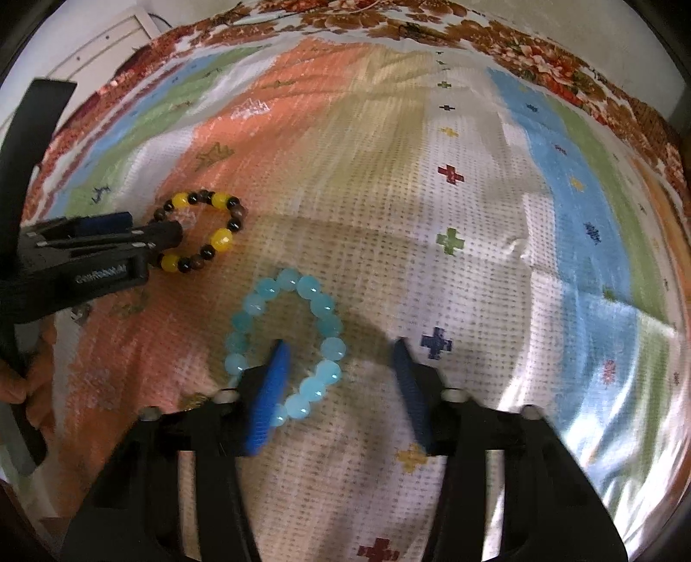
measured distance the spot at 527,217 to the spot at 150,417 (centimeters): 22.3
camera-to-spot at 263,412 distance (centimeters): 7.8
Distance (the spot at 227,147, the spot at 263,412) (centimeters): 20.7
lens-to-spot at 150,417 distance (centimeters): 5.9
farther from camera (the spot at 227,147 vs the spot at 527,217): spot at 227,147
point-to-point distance the spot at 255,310–the spot at 360,142 (centimeters): 14.4
the spot at 360,142 z-depth (centimeters): 18.2
camera range to the spot at 511,296 (centimeters): 12.6
